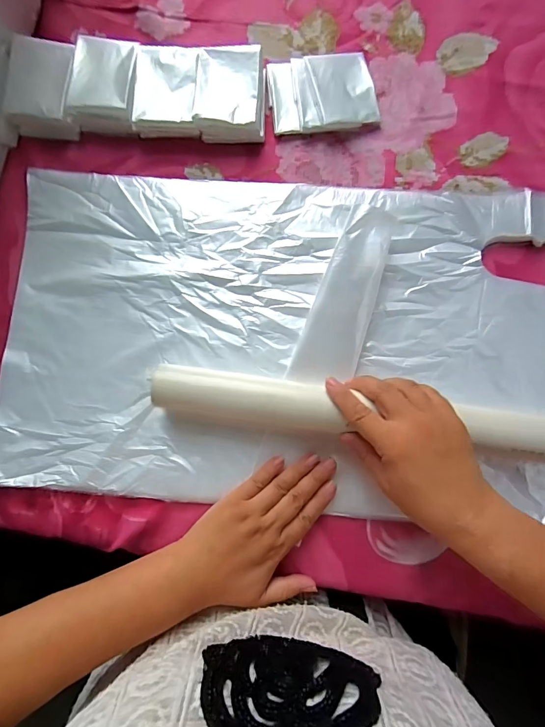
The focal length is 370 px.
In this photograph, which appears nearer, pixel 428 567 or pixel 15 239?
pixel 428 567

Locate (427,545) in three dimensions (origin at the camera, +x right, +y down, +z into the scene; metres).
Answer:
(0.135, 0.158, 0.325)

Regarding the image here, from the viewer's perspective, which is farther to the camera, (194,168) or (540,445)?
(194,168)

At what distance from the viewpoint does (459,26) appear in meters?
0.400

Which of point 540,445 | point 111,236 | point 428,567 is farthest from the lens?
point 111,236

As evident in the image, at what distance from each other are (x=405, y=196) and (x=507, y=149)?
0.119 m

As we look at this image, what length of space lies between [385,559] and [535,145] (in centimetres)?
42.6

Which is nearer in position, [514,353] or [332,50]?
[514,353]

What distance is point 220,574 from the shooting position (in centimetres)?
29.8

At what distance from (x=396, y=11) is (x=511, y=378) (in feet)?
1.331

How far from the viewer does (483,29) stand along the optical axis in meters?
0.396

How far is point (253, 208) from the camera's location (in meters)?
0.372

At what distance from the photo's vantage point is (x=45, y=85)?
377mm

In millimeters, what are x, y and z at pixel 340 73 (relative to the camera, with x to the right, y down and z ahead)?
(69, -294, 379)

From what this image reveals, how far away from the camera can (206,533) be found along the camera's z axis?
0.308 meters

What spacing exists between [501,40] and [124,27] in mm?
403

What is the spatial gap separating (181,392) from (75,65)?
34.9 cm

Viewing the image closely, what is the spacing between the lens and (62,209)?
378 mm

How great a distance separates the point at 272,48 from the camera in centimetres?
40.0

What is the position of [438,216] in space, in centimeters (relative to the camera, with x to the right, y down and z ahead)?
(16.1, -14.3, 36.2)

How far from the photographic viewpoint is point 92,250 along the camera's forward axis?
1.224 ft

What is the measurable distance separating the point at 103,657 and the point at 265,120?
495 mm

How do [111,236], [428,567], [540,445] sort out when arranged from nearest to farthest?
[540,445] < [428,567] < [111,236]
